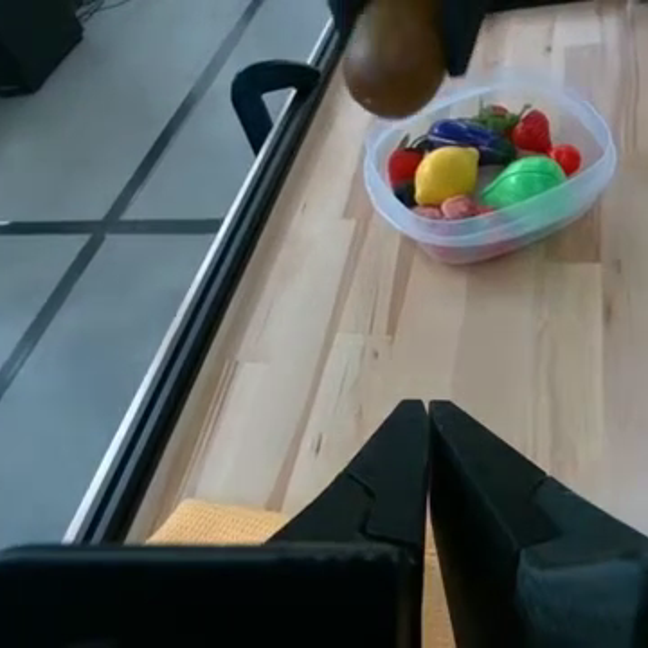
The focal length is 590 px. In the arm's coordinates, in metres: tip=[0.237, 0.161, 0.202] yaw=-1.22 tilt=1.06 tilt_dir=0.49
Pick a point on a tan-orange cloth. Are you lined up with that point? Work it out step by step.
Tan-orange cloth: pixel (204, 522)
Where the gripper would land if lowered straight down: below the picture
Error right in the picture ≈ -0.168 m
Error up in the picture ≈ 0.074 m
Picture right, in the arm's axes = (cos(yaw), sin(yaw)) = (cos(-1.22), sin(-1.22)) = (0.344, -0.939)
Picture up, in the arm's axes = (-sin(yaw), cos(yaw)) = (0.939, 0.344)
Move = error right · picture right + error up · picture up = -0.168 · (0.344, -0.939) + 0.074 · (0.939, 0.344) = (0.012, 0.183) m
Target = tip + move = (0.237, 0.161) + (0.012, 0.183) = (0.249, 0.344) m
Distance to move = √(0.012² + 0.183²) = 0.183 m
Lined up (within 0.02 m)? 0.183 ≥ 0.02, so no
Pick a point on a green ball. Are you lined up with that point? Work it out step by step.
Green ball: pixel (531, 177)
Where the gripper would land if lowered straight down: below the picture
Error right in the picture ≈ 0.054 m
Error up in the picture ≈ 0.284 m
Picture right, in the arm's axes = (cos(yaw), sin(yaw)) = (cos(-1.22), sin(-1.22)) = (0.344, -0.939)
Picture up, in the arm's axes = (-sin(yaw), cos(yaw)) = (0.939, 0.344)
Move = error right · picture right + error up · picture up = 0.054 · (0.344, -0.939) + 0.284 · (0.939, 0.344) = (0.285, 0.047) m
Target = tip + move = (0.237, 0.161) + (0.285, 0.047) = (0.522, 0.208) m
Distance to move = √(0.285² + 0.047²) = 0.289 m
Lined up (within 0.02 m)? 0.289 ≥ 0.02, so no
